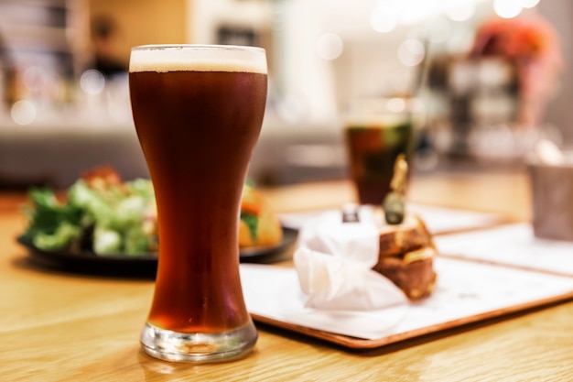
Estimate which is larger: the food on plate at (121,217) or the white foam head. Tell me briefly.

Going with the food on plate.

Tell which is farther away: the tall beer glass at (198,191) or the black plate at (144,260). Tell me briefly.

That would be the black plate.

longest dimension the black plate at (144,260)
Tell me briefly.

20.8 cm.

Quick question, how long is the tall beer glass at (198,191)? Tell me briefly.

That's around 20.1 cm.

